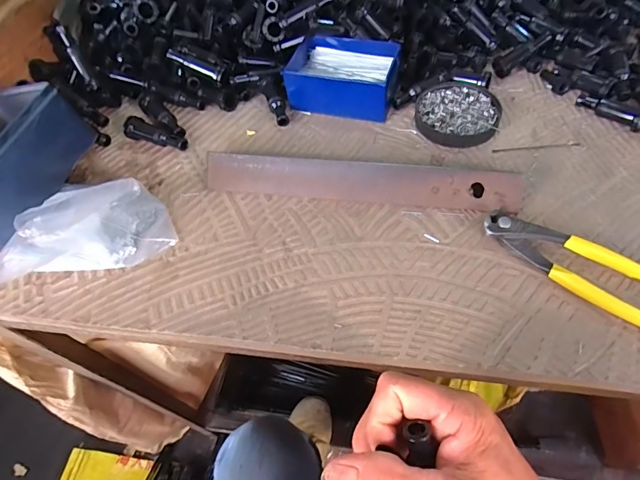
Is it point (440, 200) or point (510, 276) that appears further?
point (440, 200)

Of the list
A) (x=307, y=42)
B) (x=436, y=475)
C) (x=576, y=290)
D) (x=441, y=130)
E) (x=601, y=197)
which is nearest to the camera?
(x=436, y=475)

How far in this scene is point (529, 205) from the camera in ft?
1.168

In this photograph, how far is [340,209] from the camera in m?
0.379

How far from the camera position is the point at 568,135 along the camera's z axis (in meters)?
0.401

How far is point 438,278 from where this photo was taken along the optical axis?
32.6 cm

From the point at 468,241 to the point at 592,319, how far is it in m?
0.106

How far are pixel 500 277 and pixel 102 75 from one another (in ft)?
1.601

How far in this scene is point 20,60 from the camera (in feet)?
1.602

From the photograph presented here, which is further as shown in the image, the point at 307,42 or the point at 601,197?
the point at 307,42

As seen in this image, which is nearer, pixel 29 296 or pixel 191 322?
pixel 191 322

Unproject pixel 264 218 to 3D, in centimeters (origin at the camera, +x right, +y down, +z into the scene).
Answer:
(-5.0, -2.0, 38.4)

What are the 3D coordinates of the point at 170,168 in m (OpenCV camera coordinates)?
(-0.153, -0.073, 0.440)

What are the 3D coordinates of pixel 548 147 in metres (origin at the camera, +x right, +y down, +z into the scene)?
(0.225, -0.091, 0.395)

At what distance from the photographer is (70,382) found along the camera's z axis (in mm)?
582

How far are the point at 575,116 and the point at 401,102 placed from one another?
181mm

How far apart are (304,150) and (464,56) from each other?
8.85 inches

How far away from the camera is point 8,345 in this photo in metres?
0.528

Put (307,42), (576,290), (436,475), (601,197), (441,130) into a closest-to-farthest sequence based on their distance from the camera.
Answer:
(436,475)
(576,290)
(601,197)
(441,130)
(307,42)

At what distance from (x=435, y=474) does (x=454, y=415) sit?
27mm

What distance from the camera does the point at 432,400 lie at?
0.201 m

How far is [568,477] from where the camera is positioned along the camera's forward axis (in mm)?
791

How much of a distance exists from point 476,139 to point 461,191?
83mm
